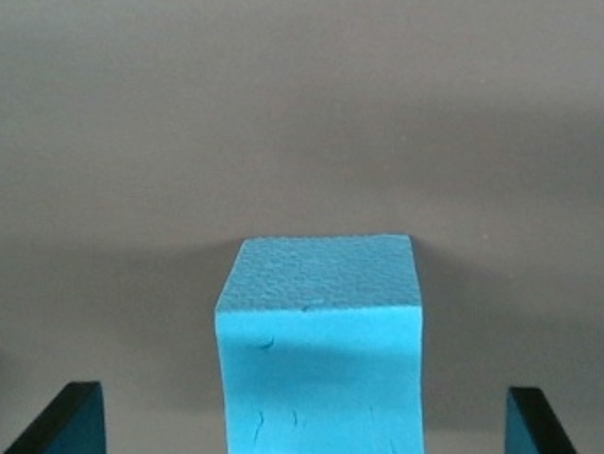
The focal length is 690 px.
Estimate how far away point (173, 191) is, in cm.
24.1
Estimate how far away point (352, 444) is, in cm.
19.4
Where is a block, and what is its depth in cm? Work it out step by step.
Location: (318, 317)
Edges: (221, 372), (420, 366)
Apparent span = √((420 - 221)² + (372 - 366)²) = 199 px
True span ≈ 5.5 cm
Distance = focal length · true span / apparent span = 690 · 5.5 / 199 = 19.1 cm
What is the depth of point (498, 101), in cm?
23.2
